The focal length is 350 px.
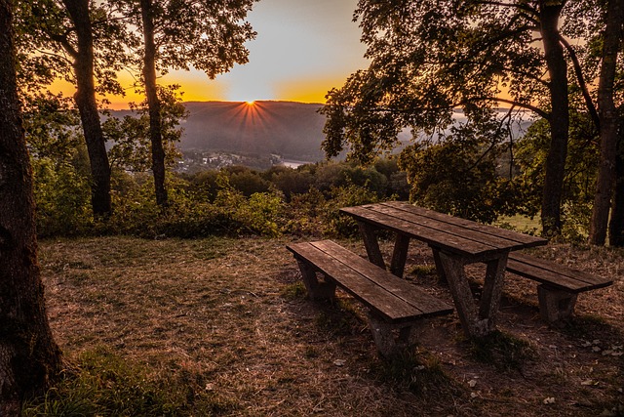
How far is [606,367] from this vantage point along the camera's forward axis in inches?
129

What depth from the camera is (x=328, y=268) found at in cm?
420

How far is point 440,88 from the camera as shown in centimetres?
1007

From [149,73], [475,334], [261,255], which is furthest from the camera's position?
[149,73]

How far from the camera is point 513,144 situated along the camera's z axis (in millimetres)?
12195

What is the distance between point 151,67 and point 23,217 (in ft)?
34.2

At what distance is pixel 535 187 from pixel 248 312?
1347 centimetres

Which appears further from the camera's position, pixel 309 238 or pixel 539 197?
pixel 539 197

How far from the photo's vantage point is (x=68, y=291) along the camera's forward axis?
5219mm

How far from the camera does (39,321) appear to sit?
7.98 ft

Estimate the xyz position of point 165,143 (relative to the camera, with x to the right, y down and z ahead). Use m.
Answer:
(-5.49, -2.44, 12.98)

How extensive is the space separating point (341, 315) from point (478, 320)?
60.7 inches

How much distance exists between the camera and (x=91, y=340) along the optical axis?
3.70 meters

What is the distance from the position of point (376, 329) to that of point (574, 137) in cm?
1385

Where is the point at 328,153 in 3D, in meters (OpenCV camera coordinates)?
(0.50, -1.69, 10.72)

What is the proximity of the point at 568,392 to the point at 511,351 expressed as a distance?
61 centimetres

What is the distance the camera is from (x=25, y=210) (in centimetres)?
234

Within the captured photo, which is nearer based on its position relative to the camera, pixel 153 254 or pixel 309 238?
pixel 153 254

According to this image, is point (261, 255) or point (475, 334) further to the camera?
point (261, 255)

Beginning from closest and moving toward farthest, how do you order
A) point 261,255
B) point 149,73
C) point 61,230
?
point 261,255, point 61,230, point 149,73

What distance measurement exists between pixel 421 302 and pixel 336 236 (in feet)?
21.9

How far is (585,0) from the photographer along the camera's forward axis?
31.8 ft

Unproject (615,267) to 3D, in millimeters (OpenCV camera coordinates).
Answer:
(5270, 1015, 6023)
